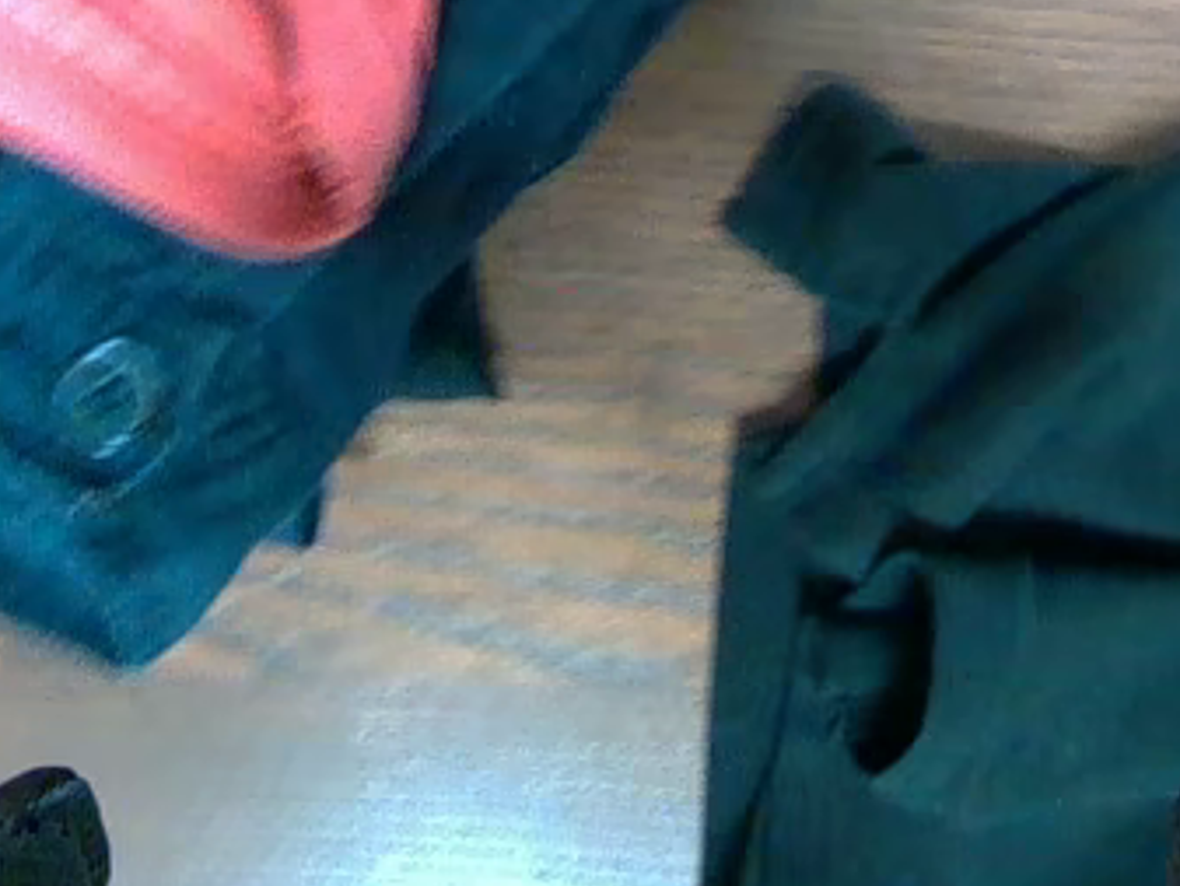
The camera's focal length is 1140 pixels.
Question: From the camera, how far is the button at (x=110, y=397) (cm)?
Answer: 18.4 centimetres.

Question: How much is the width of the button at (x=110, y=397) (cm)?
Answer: 1.9 centimetres.

